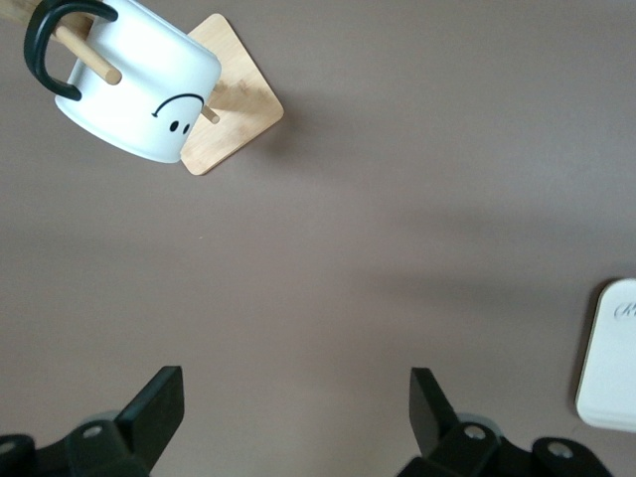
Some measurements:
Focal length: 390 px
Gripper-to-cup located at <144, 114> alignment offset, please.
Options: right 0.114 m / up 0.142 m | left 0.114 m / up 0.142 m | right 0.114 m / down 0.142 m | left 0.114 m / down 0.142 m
left 0.114 m / up 0.142 m
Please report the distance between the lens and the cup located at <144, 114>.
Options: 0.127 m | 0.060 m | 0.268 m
0.268 m
